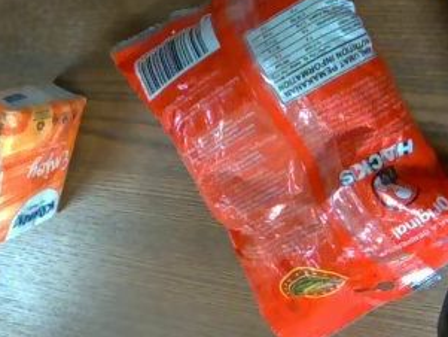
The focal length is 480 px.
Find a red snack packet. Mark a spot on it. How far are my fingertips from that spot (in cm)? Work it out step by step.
Where the fingertips would meet: pixel (206, 305), depth ≈ 9.5 cm
Red snack packet: pixel (259, 76), depth ≈ 18.3 cm
Ahead = object depth - fingertip depth = 18.3 - 9.5 = 8.8 cm
Right of the fingertips ≈ 2.0 cm
Down from the fingertips ≈ -5.4 cm
Total distance = √(ahead² + right² + down²) = √(8.8² + 2.0² + (-5.4)²) = 10.5 cm
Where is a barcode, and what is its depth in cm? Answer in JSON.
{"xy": [192, 45], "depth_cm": 19.6}
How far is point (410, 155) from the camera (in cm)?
17.6
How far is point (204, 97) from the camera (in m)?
0.20
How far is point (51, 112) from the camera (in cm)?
22.9
